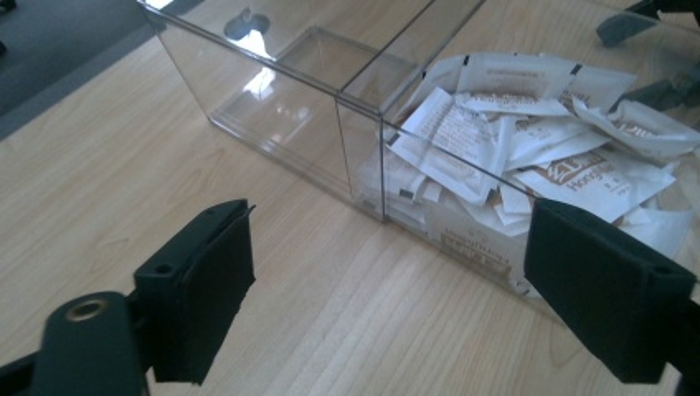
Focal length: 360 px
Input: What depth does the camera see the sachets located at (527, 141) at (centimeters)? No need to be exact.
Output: 20 centimeters
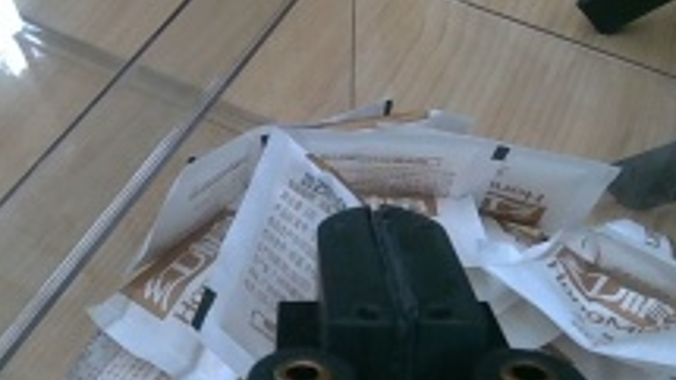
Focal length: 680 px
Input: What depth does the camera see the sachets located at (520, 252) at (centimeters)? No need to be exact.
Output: 18 centimeters
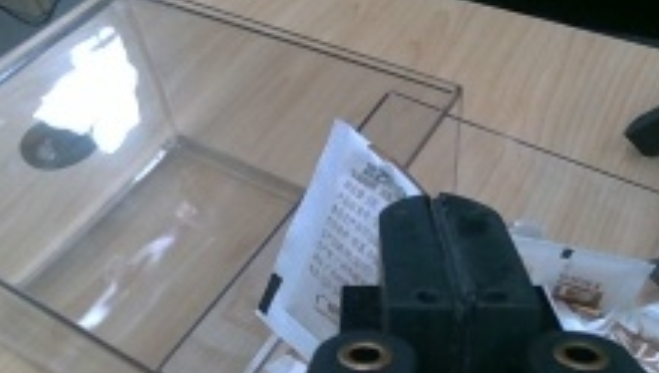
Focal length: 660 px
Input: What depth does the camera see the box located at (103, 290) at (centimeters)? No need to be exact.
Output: 34 centimeters
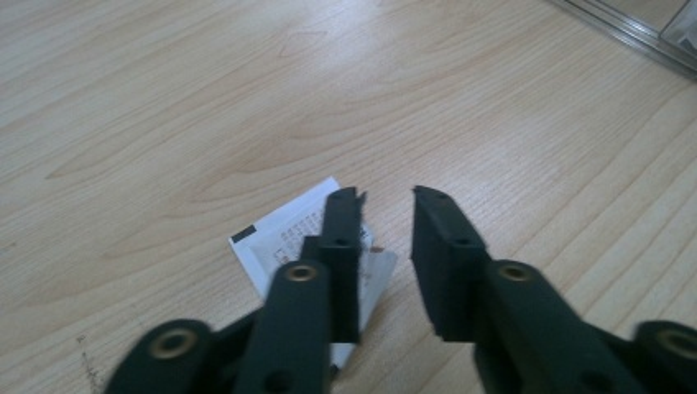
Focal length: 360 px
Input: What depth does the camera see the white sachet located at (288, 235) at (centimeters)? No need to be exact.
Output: 14 centimeters
